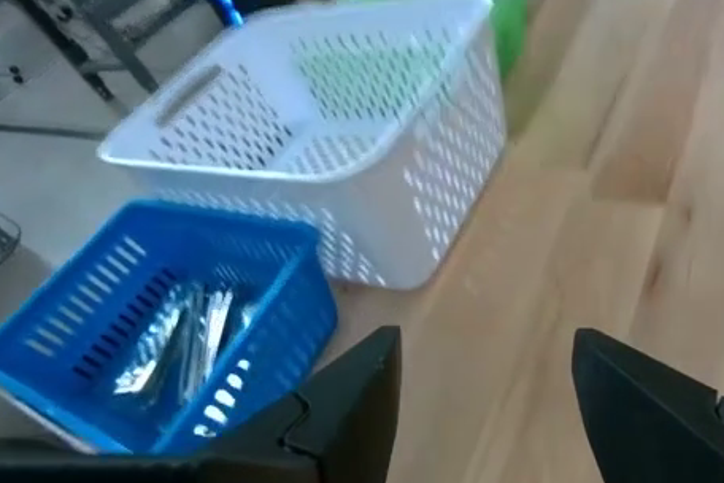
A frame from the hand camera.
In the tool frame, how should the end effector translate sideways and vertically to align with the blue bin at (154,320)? 17.8 cm to the left and 7.4 cm down
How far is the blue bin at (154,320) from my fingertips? 25.9 cm
